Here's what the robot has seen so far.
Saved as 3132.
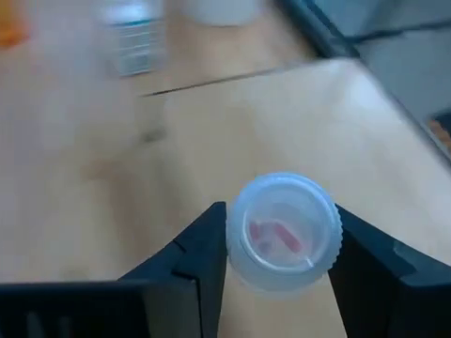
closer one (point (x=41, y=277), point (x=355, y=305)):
point (x=355, y=305)
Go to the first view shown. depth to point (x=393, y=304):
5.8 centimetres
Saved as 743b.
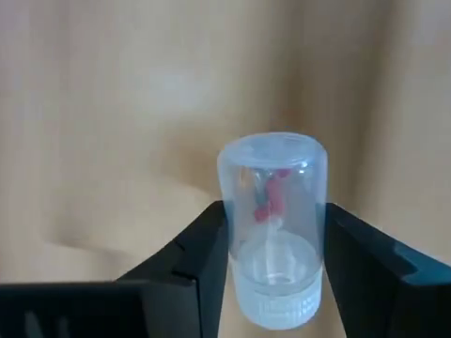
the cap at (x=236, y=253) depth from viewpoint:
9.9 centimetres
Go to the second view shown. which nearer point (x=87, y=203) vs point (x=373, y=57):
point (x=373, y=57)
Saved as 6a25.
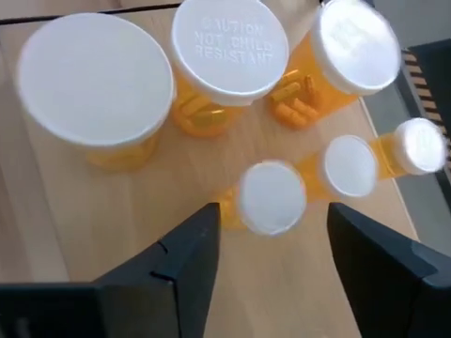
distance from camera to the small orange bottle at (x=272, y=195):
10.7 centimetres
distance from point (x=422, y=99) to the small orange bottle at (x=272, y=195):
158.5 centimetres
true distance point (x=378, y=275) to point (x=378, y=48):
10.3 centimetres
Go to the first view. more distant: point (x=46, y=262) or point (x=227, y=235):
point (x=46, y=262)
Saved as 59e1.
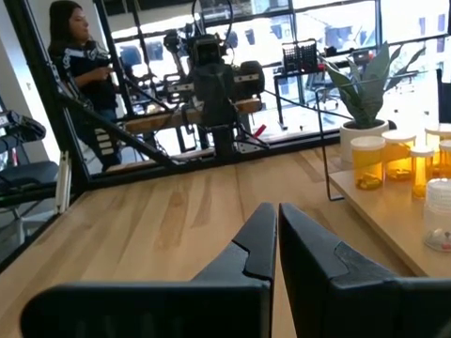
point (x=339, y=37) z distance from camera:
329.9 centimetres
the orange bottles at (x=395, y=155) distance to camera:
39.7 centimetres
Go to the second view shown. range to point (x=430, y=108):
15.3 centimetres
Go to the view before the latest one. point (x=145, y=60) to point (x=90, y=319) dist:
8.9 centimetres
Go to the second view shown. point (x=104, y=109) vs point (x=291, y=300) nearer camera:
point (x=291, y=300)
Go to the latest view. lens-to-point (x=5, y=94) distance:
342.8 centimetres
